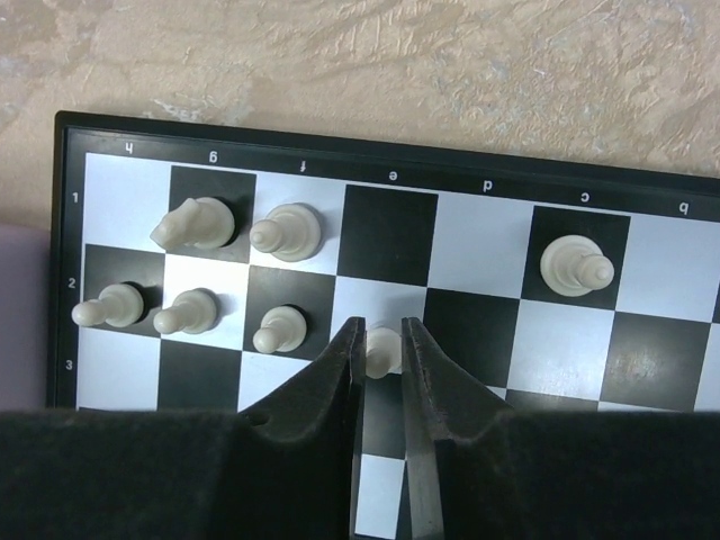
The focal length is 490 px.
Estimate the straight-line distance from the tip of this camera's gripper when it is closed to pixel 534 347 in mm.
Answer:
55

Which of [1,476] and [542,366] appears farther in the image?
[542,366]

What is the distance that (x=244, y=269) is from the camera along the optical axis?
0.577 feet

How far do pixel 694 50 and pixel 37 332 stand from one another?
25.9cm

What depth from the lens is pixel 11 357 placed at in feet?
0.595

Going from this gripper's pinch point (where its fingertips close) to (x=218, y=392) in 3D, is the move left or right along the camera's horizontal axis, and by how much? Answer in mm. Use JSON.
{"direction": "left", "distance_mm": 59}

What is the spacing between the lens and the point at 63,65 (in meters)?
0.197

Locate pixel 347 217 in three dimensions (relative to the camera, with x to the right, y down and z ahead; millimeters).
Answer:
(-4, -18, 168)

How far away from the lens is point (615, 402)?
160mm

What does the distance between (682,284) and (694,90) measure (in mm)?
69

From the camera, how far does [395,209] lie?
166 mm

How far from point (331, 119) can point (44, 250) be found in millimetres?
120

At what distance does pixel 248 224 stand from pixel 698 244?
0.495 ft

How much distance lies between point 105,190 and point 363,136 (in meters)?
0.096

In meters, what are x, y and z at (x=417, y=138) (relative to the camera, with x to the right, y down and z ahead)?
(0.021, -0.048, 0.179)

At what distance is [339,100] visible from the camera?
182mm

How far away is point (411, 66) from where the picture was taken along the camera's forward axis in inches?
6.97

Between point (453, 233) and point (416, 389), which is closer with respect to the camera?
point (416, 389)

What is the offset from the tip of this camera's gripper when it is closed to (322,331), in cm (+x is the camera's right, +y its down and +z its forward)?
(-2.0, 0.4, 2.4)

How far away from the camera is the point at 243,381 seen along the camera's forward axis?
180 millimetres

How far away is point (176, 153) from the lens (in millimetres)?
176

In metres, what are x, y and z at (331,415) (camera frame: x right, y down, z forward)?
(-0.004, 0.023, 0.077)

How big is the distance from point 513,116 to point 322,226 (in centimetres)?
7.9

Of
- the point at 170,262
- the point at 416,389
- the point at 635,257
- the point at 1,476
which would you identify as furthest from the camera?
the point at 170,262

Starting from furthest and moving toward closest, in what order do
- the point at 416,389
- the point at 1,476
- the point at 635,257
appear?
the point at 635,257 → the point at 416,389 → the point at 1,476

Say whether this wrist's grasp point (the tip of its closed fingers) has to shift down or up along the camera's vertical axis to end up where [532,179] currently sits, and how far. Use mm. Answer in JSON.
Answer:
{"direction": "up", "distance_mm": 47}
